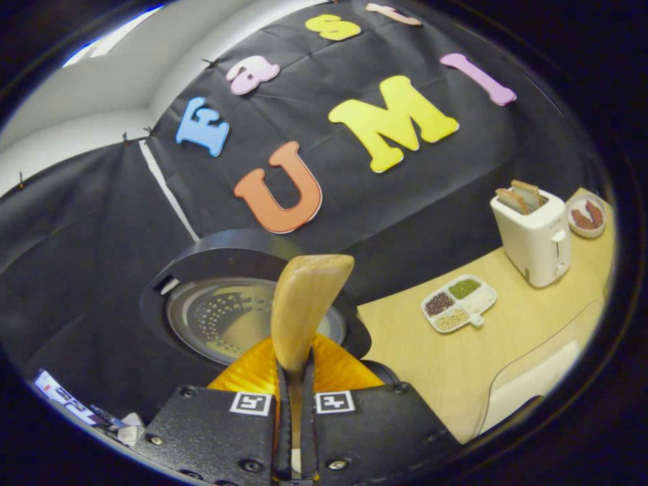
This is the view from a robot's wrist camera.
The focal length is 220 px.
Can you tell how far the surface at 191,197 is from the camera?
828 mm.
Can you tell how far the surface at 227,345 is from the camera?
238 mm.
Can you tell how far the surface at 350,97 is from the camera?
576 mm.
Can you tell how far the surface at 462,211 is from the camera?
600 mm.
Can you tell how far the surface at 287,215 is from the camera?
765 mm.
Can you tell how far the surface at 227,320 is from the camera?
216 mm.
